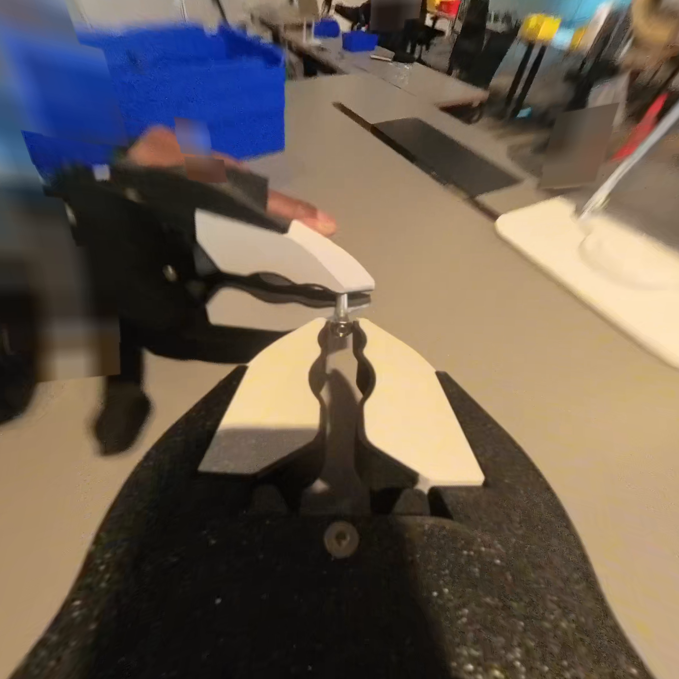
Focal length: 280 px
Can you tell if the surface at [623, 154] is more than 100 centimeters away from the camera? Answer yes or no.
yes
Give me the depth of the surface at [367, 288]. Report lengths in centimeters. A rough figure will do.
16 centimeters
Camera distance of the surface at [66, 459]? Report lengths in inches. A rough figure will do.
7 inches
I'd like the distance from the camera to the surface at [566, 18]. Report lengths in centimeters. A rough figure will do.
425 centimeters
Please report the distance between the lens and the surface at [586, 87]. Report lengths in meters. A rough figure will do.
3.00 meters
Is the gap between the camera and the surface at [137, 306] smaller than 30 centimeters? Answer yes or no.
yes
